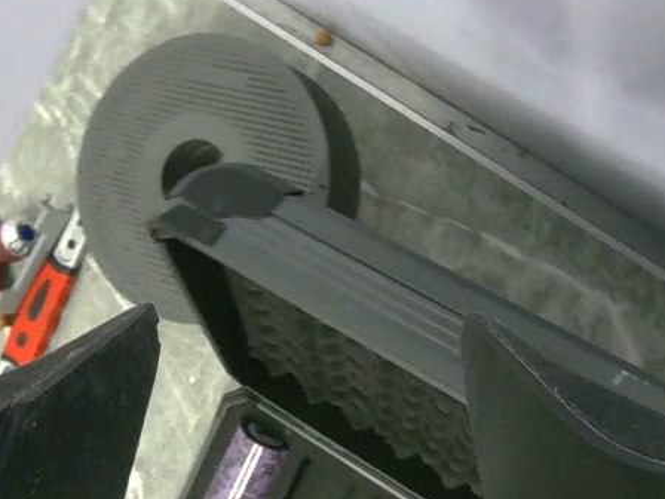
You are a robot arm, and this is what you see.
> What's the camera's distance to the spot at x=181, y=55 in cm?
44.4
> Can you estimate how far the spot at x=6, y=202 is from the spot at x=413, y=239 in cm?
38.0
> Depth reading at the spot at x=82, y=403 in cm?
10.5
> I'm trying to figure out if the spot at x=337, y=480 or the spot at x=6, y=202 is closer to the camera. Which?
spot at x=337, y=480
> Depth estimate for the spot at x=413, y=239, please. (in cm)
45.6
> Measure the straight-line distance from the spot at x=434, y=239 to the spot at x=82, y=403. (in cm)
36.6
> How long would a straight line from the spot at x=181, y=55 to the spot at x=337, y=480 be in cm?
31.2
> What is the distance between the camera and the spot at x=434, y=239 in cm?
45.1
